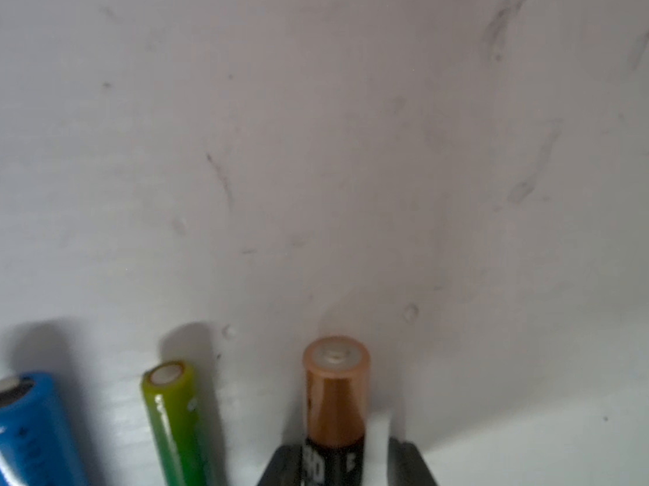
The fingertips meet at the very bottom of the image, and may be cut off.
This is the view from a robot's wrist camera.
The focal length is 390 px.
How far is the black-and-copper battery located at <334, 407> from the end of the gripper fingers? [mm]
30 millimeters
